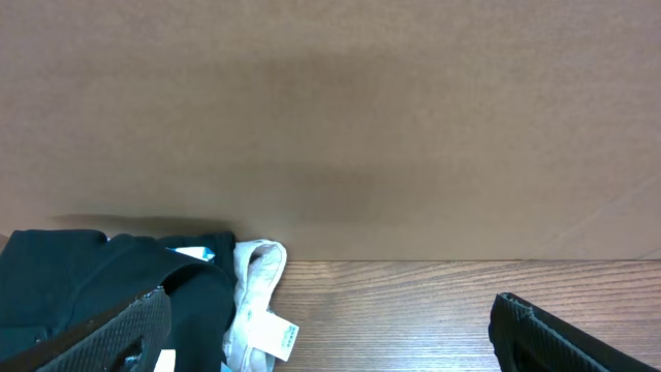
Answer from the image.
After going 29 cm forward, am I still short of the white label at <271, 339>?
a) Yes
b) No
b
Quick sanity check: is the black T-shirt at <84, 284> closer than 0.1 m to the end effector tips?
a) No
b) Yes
a
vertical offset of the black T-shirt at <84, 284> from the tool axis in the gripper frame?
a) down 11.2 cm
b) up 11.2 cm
a
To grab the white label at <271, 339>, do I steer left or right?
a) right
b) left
b
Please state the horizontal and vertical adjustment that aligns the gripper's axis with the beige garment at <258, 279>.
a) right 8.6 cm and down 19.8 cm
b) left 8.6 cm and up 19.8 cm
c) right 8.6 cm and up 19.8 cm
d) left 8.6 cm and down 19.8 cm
d
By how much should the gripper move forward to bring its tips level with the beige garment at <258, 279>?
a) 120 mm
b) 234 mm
b
